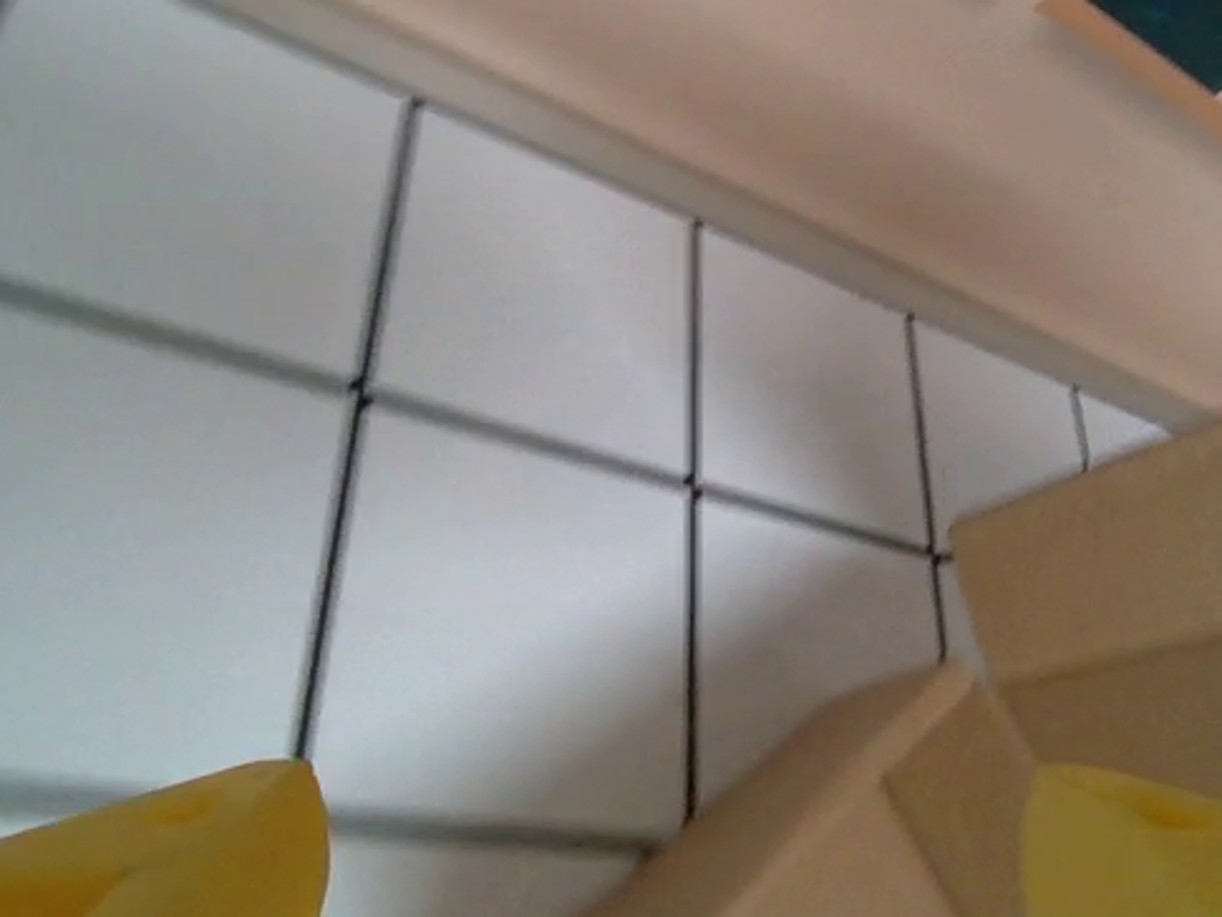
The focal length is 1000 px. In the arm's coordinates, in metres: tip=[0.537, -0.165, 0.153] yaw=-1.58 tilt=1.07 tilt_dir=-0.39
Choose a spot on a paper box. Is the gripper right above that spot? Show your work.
Paper box: at (865, 895)
Going straight down, the gripper lands at: (270, 896)
Offset right in the image ≈ 0.160 m
Offset up in the image ≈ 0.007 m
Image right, in the arm's axes = (cos(yaw), sin(yaw)) = (cos(-1.58), sin(-1.58)) = (-0.009, -1.000)
Image up, in the arm's axes = (-sin(yaw), cos(yaw)) = (1.000, -0.009)
Move = offset right × image right + offset up × image up = 0.160 × (-0.009, -1.000) + 0.007 × (1.000, -0.009) = (0.006, -0.160) m
Target = tip + move = (0.537, -0.165) + (0.006, -0.160) = (0.543, -0.325) m
Length of the move = √(0.006² + (-0.160)²) = 0.160 m
Lined up (within 0.02 m)? 0.160 ≥ 0.02, so no
